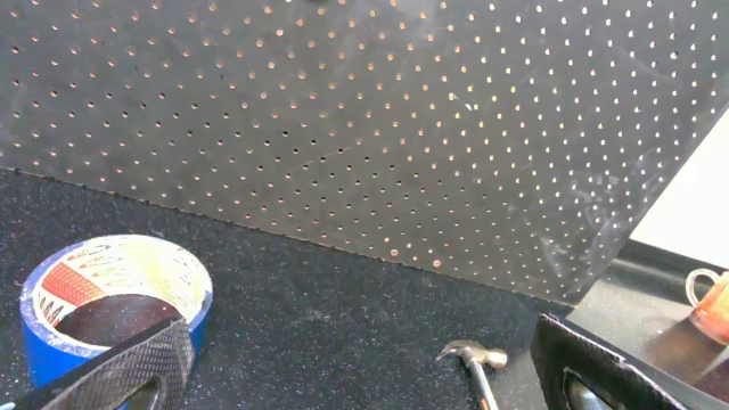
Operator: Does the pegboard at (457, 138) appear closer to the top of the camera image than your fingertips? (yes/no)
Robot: Yes.
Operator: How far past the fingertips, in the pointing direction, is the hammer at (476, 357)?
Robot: I'd say 14.2 centimetres.
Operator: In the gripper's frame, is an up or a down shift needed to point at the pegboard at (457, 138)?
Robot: Go down.
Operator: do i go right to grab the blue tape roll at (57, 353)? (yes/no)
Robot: no
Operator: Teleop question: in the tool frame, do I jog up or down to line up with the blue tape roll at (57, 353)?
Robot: You'd move down.
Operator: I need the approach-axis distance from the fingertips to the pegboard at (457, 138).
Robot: Approx. 26.0 centimetres.
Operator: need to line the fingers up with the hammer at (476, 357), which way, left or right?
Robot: The hammer at (476, 357)? right.
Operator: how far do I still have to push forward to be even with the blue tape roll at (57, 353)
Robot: Still 4.2 centimetres.
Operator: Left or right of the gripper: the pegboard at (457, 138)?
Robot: Hmm, right.
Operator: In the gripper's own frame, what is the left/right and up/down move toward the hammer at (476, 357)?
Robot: Move the gripper 9.2 centimetres to the right and 18.2 centimetres down.
